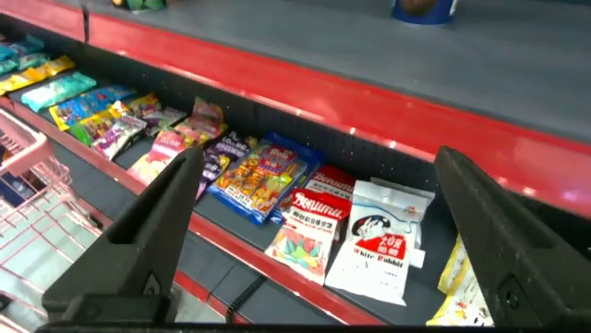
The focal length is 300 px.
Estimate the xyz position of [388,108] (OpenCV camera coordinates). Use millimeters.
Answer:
(71, -45, 234)

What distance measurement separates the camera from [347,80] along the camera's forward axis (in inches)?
9.73

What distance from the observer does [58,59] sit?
1202 mm

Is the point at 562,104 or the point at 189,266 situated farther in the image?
the point at 189,266

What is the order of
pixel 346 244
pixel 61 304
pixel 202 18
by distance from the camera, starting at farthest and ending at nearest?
pixel 346 244
pixel 202 18
pixel 61 304

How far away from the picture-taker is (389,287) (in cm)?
53.4

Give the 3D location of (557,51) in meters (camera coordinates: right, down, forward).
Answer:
(0.246, -0.110, 0.286)

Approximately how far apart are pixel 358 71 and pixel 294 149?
512 millimetres

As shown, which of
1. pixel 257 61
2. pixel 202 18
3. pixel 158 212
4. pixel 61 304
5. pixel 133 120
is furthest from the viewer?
pixel 133 120

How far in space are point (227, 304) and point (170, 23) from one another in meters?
0.834

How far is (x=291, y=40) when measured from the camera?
1.021 ft

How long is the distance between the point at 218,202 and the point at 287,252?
207 millimetres

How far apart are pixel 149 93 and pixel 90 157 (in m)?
0.308

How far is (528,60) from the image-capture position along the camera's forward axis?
0.892ft

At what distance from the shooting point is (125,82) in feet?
3.623

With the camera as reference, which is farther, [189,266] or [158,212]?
[189,266]

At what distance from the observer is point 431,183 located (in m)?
0.654

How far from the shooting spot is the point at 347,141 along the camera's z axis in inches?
27.76

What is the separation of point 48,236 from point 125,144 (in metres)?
0.731

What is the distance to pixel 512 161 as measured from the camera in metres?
0.203

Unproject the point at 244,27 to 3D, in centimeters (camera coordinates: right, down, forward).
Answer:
(-5.9, -16.1, 34.7)

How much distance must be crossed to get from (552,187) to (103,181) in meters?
1.527

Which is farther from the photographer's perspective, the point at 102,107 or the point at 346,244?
the point at 102,107
